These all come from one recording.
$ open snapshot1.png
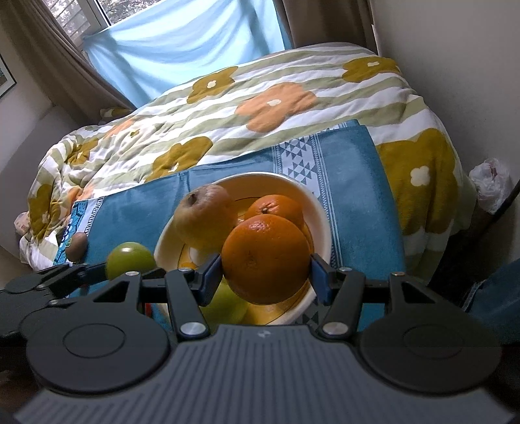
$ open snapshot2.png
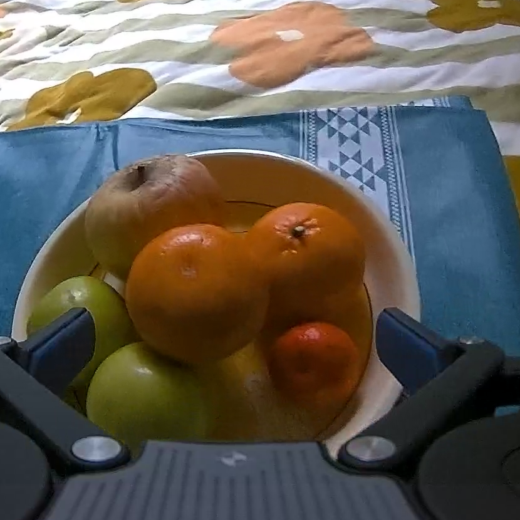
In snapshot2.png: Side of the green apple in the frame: left.
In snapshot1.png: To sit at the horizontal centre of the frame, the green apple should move right.
